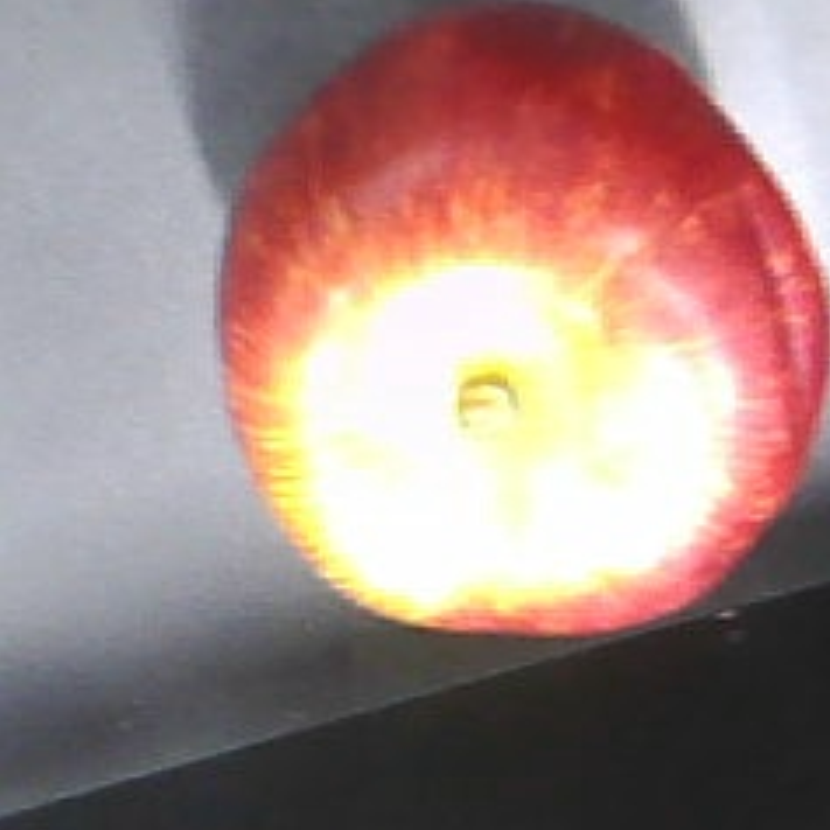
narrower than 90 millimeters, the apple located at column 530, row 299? Yes
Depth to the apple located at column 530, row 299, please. Around 0.181 meters
